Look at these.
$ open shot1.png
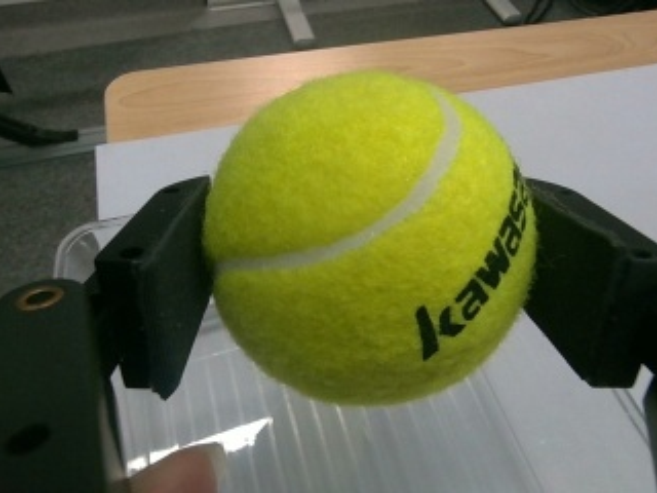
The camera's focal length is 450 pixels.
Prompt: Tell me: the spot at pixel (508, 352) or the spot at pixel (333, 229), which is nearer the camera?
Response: spot at pixel (333, 229)

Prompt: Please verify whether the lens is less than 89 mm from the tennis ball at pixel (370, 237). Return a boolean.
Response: true

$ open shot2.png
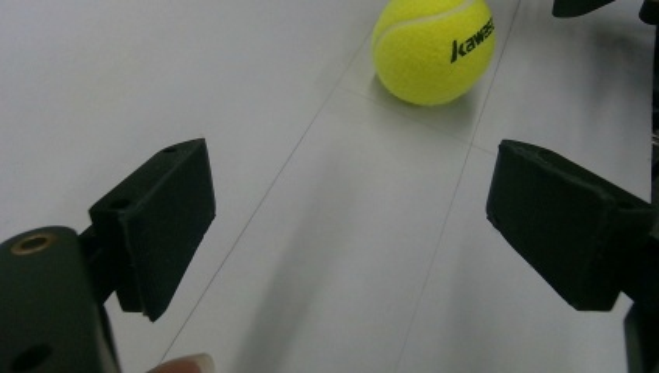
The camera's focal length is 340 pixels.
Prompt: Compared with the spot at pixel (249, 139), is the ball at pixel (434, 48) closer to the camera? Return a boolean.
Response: true

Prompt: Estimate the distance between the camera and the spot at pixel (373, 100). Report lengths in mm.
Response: 215

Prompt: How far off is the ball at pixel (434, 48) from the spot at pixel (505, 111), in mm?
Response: 89

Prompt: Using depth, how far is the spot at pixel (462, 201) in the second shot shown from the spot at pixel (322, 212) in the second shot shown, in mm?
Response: 79

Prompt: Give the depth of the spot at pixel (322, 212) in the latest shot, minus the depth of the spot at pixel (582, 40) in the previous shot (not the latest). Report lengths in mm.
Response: -245

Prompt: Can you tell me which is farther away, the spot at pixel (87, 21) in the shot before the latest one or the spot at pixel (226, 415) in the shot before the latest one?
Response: spot at pixel (87, 21) in the shot before the latest one

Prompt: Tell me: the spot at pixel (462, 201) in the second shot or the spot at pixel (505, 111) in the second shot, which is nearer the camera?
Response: spot at pixel (462, 201) in the second shot

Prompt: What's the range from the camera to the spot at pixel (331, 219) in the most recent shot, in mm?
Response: 175

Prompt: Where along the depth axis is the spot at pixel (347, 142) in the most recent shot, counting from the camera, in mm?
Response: 198

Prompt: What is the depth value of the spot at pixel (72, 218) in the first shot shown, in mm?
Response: 1067

